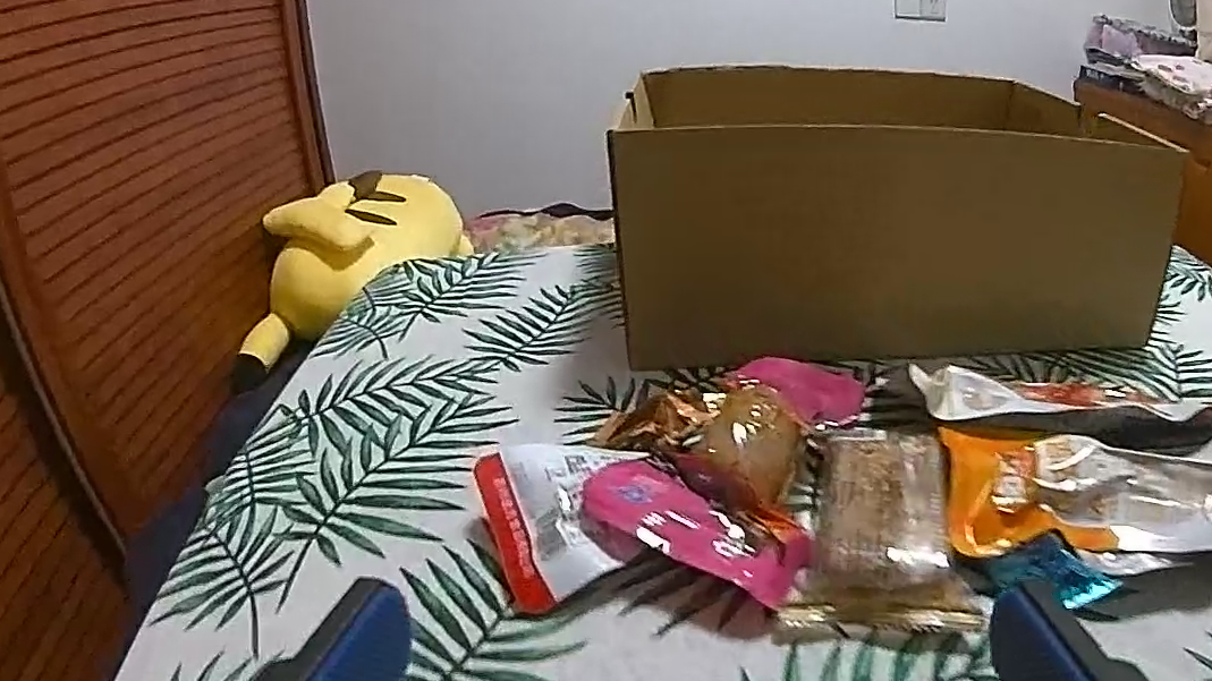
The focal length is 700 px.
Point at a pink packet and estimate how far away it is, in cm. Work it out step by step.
Pixel: (636, 499)
Edge pixels: (593, 474), (796, 575)
Size in pixels = sqrt((796 - 593)^2 + (575 - 474)^2) = 227 px
Physical size: about 7.8 cm
Distance = focal length * physical size / size in pixels = 700 * 7.8 / 227 = 24.1 cm
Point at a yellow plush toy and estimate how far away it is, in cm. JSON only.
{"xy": [422, 216], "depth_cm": 106.1}
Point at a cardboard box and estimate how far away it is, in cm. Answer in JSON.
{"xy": [794, 212], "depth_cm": 31.3}
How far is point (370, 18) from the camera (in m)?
1.746
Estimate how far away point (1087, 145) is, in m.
0.296
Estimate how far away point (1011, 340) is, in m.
0.358
